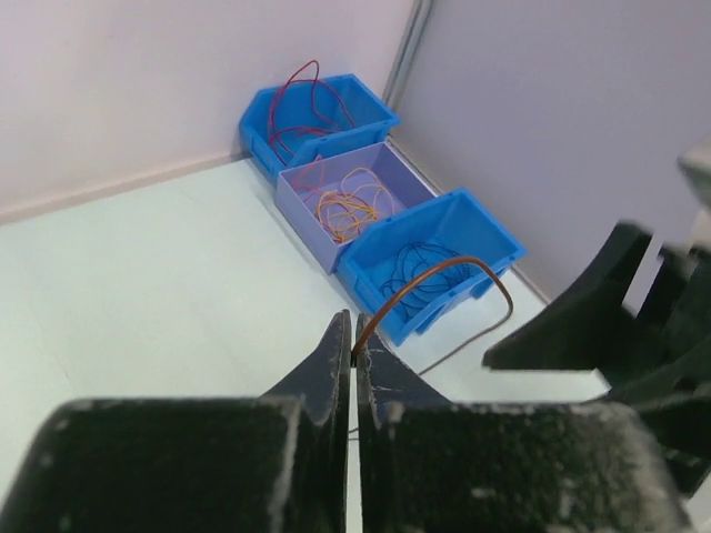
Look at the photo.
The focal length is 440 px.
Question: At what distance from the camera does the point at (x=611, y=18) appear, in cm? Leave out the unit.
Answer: 60.6

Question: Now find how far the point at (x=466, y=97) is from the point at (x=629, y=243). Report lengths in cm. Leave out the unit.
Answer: 65.4

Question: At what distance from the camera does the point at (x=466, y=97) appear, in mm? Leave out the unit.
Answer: 823

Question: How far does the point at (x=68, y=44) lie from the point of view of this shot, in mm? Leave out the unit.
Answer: 508

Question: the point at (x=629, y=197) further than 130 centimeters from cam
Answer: no

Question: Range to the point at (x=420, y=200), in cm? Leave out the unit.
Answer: 77.7

